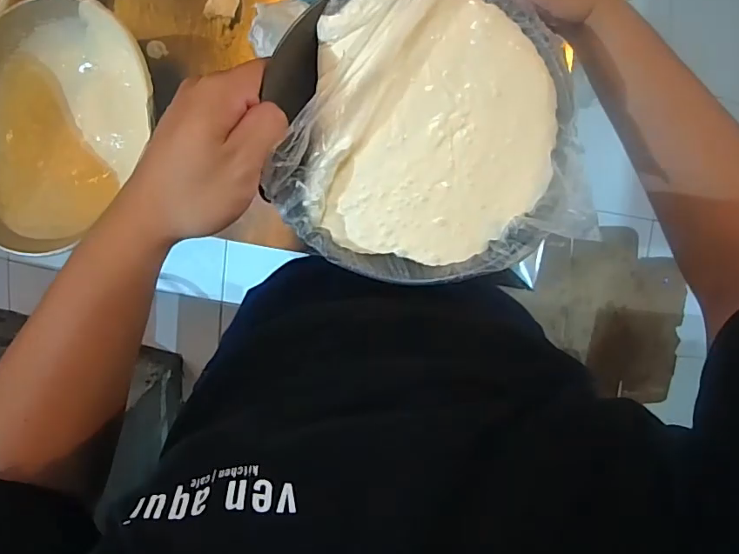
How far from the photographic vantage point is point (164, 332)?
1.51 m

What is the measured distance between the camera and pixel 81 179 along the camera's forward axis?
0.64 m

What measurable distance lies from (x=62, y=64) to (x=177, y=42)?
0.16 m

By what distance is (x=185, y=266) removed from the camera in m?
1.44

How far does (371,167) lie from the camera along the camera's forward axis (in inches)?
13.16

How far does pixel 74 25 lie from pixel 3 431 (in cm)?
51.3

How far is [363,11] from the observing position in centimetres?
31.1

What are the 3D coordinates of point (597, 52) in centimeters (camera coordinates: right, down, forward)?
(16.2, -15.3, 32.7)

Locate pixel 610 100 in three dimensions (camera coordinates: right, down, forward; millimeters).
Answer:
(177, -125, 346)

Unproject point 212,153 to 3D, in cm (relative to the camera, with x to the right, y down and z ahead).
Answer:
(-9.0, -7.0, 29.2)

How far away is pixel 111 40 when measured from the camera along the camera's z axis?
0.57 m

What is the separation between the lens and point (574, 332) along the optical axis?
1450 millimetres

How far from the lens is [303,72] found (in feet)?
1.10

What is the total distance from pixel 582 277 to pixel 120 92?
1231mm

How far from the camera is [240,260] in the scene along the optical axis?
1.44 meters
